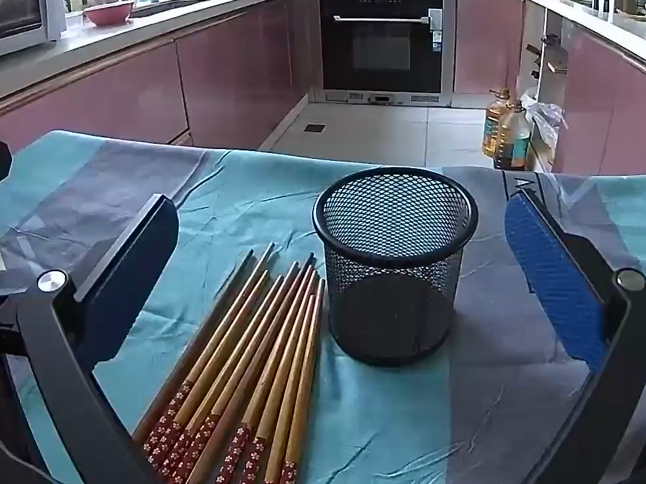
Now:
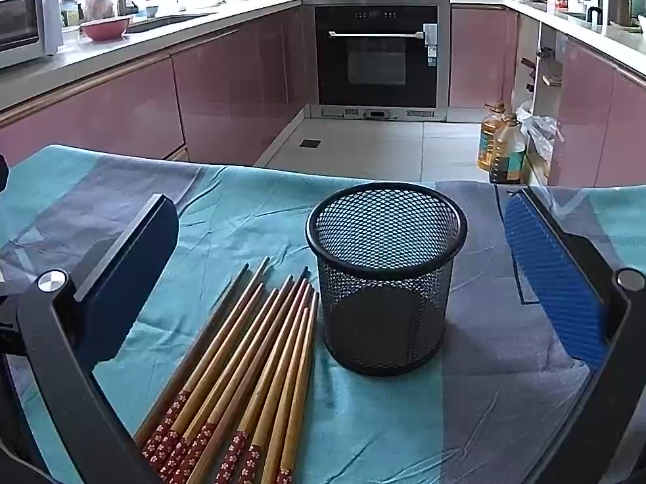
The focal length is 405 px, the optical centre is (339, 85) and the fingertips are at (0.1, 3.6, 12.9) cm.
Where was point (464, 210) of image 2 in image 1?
[474, 196]
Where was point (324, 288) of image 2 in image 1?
[330, 275]
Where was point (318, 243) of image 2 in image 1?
[325, 229]
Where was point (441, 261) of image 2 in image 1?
[451, 248]
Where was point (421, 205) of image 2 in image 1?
[430, 191]
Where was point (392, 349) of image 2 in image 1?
[399, 339]
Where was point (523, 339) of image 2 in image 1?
[530, 331]
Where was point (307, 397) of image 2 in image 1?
[312, 388]
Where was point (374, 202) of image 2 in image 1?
[383, 187]
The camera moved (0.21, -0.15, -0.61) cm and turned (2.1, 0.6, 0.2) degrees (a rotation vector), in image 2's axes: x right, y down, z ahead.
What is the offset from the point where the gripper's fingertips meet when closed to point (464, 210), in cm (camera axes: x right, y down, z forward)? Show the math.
In image 1: (474, 196)
Lens distortion: small
Corrected for the turn = (474, 196) rotated by (-2.1, -0.6, -0.2) degrees = (471, 211)
Parallax in x = 471 - 464 = 7 px, too small to triangulate
Depth ≈ 34.9 cm
Right of the camera ≈ 11.6 cm
Down from the camera ≈ 11.5 cm
From the fingertips = (right, down, depth) - fingertips = (11.6, 11.5, 34.9) - (0.1, 3.6, 12.9) = (11.5, 7.9, 22.0) cm
If I closed now, would that point be between the fingertips? no
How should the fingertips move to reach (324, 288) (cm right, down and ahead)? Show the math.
In image 1: (330, 275)
Lens distortion: too large to triangulate
Depth ≈ 20.3 cm
Right of the camera ≈ -0.8 cm
Down from the camera ≈ 11.2 cm
From the fingertips = (right, down, depth) - fingertips = (-0.8, 11.2, 20.3) - (0.1, 3.6, 12.9) = (-0.9, 7.6, 7.4) cm
If I closed now, would that point be between the fingertips? no
